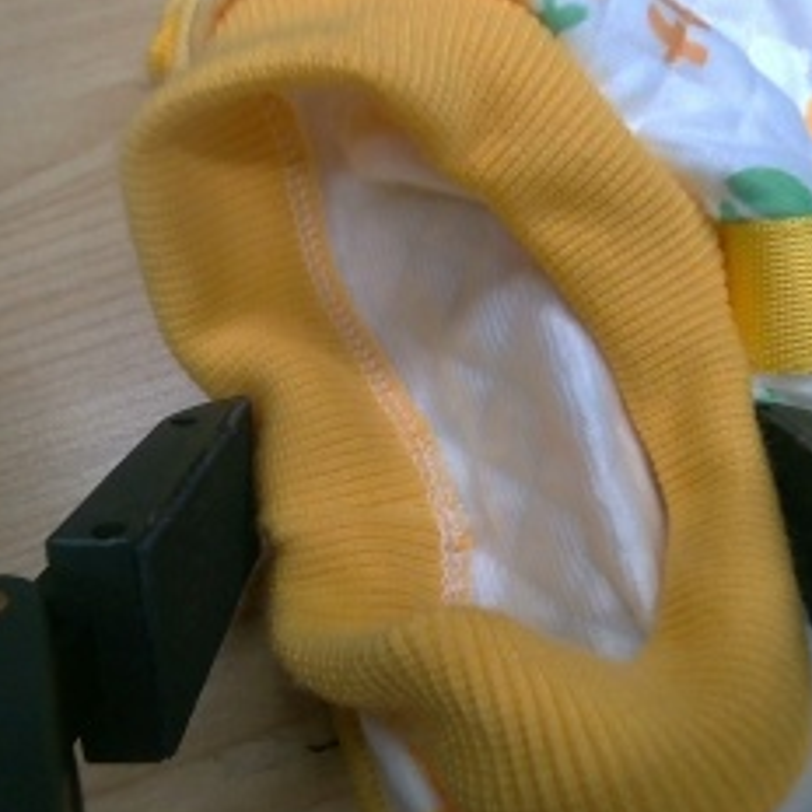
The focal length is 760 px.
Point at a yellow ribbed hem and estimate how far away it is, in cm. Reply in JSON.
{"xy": [565, 736], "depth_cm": 6.4}
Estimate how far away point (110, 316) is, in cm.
12.1
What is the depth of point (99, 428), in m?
0.114
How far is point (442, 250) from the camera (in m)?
0.101
